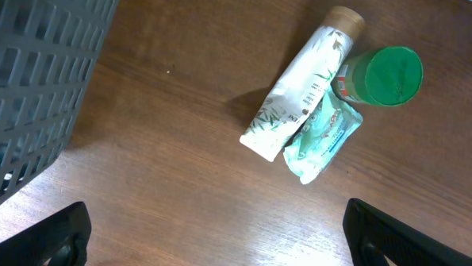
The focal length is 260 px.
1. Determine the displacement, expressed in the gripper frame, that brings the fingertips to the grey basket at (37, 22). [cm] Reply in plain English.
Expressed in the hand's own frame, the displacement to the grey basket is 12.5 cm to the left, 5.7 cm up and 11.9 cm forward.
2. Would the hand remain short of the packet at (335, 120) following a 13 cm forward move along its axis? Reply YES or NO.
YES.
3. Should the TCP slide left or right to align with the packet at (335, 120)? Reply in plain English.
The side of the gripper that the packet at (335, 120) is on is the right.
